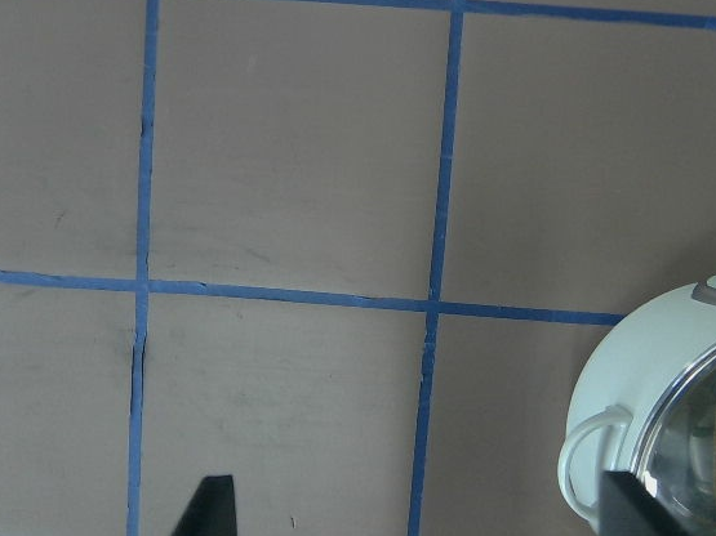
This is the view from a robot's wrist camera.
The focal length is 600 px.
What distance is pixel 405,532 from the camera at (cm)?
Answer: 50.3 cm
What distance is pixel 681,327 from the camera at (cm)?
Answer: 37.9 cm
What distance is pixel 150,333 from the camera at (cm)?
Answer: 49.7 cm
What distance is pixel 352,85 from the camera at (cm)?
Answer: 47.1 cm
